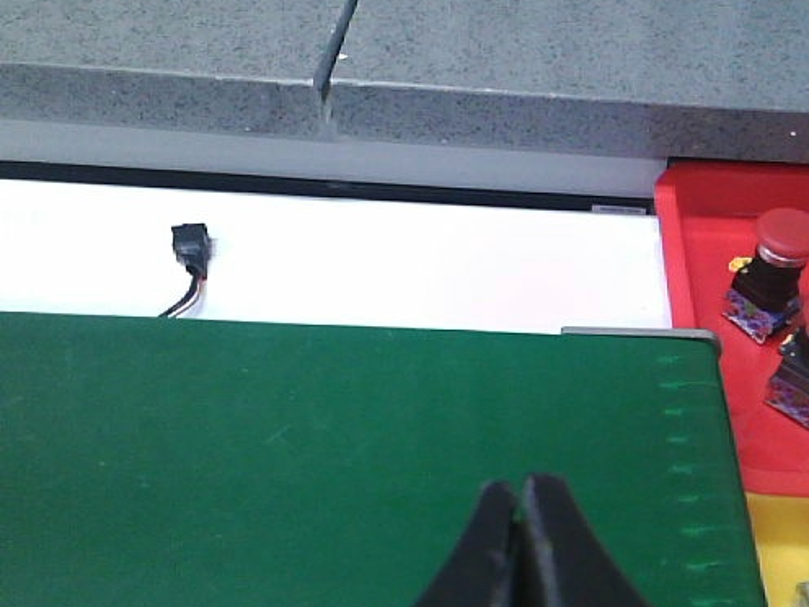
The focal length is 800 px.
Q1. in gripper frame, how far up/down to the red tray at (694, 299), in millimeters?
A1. down 92

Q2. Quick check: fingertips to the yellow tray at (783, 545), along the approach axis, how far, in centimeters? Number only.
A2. 23.3

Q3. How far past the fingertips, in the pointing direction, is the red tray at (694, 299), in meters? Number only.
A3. 0.379

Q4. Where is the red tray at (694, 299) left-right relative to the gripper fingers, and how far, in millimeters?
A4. right 105

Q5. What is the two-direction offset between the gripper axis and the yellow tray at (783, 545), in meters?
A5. right 0.125, down 0.168

